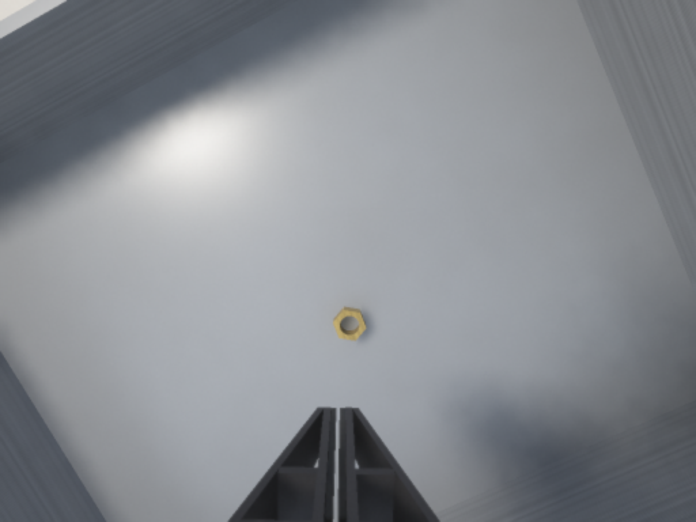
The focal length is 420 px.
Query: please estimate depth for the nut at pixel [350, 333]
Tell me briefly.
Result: Approximately 0.187 m.
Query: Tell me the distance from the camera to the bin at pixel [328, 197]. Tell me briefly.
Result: Close to 0.184 m.
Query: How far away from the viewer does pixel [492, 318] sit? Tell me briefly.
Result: Close to 0.190 m.
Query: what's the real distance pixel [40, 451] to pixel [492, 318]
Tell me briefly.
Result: Close to 0.213 m.
